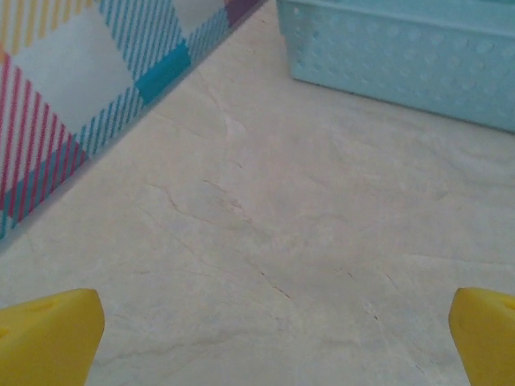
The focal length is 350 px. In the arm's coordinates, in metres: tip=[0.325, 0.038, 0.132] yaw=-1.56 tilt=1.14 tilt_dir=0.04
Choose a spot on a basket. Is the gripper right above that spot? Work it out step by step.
Basket: pixel (437, 52)
Spot straight below the gripper: (287, 380)
Gap right in the picture ≈ 0.112 m
Gap up in the picture ≈ 0.187 m
Picture right, in the arm's axes = (cos(yaw), sin(yaw)) = (cos(-1.56), sin(-1.56)) = (0.011, -1.000)
Picture up, in the arm's axes = (-sin(yaw), cos(yaw)) = (1.000, 0.011)
Move = gap right * picture right + gap up * picture up = 0.112 * (0.011, -1.000) + 0.187 * (1.000, 0.011) = (0.188, -0.110) m
Goal = tip + move = (0.325, 0.038) + (0.188, -0.110) = (0.513, -0.072) m
Length of the move = sqrt(0.188^2 + (-0.110)^2) = 0.218 m
Lined up (within 0.02 m)? 0.218 >= 0.02, so no
